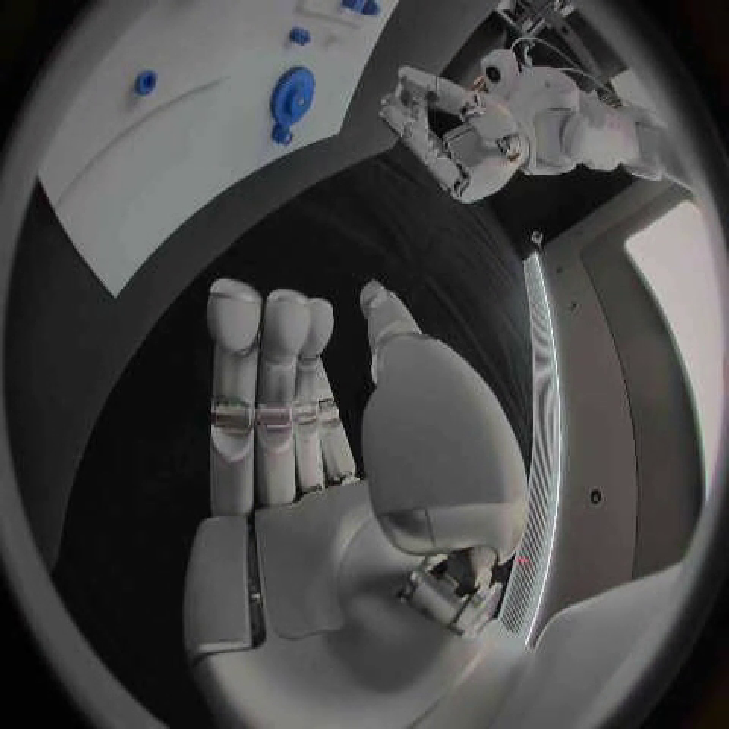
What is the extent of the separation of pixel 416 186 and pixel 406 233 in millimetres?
481

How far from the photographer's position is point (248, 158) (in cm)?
16.6

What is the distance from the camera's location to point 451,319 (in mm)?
1017

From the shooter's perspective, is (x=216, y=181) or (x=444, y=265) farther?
(x=444, y=265)

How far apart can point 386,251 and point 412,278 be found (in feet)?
0.533

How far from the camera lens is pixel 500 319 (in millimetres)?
1388

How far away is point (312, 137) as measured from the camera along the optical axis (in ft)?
0.749

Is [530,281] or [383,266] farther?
[530,281]

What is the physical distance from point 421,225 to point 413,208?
10.1 centimetres

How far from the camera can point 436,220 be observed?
1.173 metres

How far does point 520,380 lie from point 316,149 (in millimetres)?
1889

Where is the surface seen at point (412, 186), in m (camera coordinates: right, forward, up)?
(0.357, 1.126, 0.941)

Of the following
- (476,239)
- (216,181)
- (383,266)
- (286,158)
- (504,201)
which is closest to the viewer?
(216,181)

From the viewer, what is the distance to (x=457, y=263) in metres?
1.189

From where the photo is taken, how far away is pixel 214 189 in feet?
0.504

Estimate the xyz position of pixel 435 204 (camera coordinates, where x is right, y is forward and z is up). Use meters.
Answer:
(0.547, 1.222, 0.909)

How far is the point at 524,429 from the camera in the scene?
130.2cm
